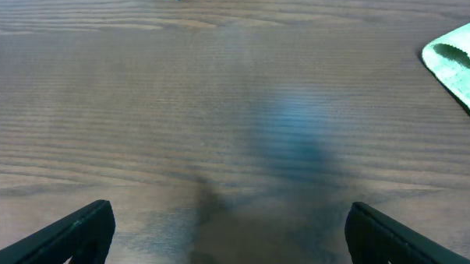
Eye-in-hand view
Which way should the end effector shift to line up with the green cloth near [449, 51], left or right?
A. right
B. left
A
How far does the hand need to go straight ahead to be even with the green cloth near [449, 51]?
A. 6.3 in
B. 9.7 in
A
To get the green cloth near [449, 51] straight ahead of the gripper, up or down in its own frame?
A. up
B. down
A
